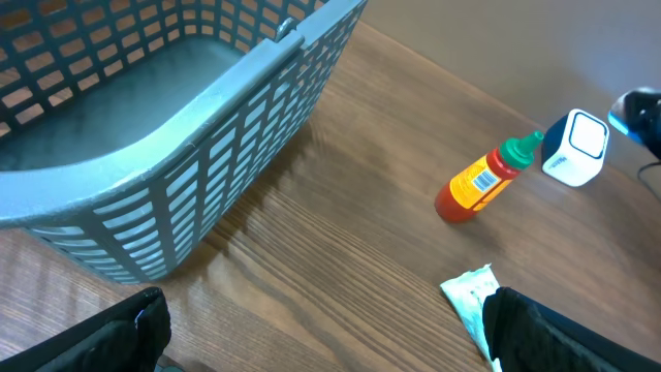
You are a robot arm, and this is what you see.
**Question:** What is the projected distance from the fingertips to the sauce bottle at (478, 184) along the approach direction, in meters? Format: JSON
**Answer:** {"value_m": 0.328}

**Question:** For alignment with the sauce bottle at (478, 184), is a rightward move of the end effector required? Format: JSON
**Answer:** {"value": true}

